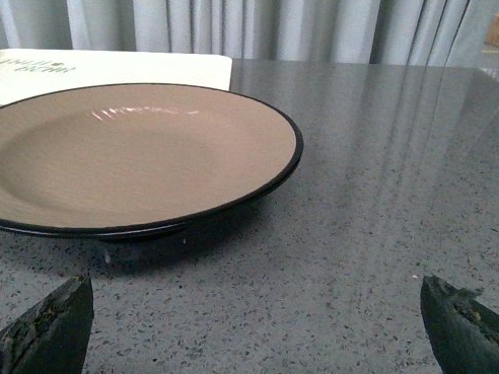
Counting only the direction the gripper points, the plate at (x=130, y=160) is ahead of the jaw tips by 18.5cm.
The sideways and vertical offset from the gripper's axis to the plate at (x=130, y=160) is 6.9cm to the left and 5.2cm down.
